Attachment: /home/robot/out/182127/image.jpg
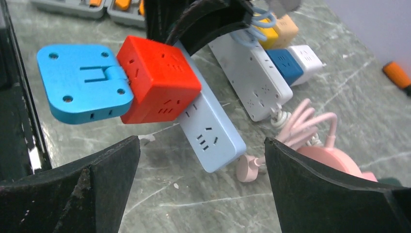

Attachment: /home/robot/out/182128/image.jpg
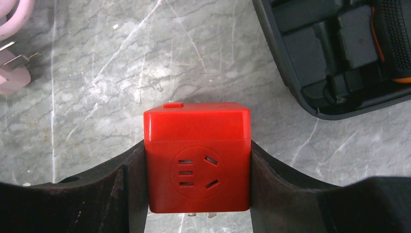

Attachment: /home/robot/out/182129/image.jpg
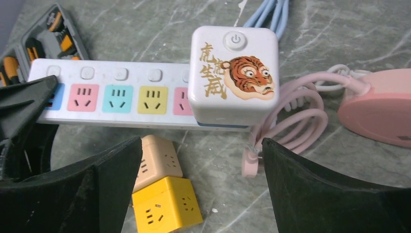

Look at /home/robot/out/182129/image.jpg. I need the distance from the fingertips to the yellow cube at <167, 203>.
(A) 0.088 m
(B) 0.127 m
(B)
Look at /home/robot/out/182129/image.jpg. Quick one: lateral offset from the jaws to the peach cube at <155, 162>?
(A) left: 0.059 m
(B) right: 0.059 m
(A)
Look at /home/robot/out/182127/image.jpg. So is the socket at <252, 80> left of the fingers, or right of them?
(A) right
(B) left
(A)
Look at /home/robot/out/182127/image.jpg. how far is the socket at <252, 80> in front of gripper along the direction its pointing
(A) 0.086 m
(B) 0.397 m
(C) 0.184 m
(C)
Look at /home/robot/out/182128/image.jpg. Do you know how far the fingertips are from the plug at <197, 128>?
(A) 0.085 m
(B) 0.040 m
(B)
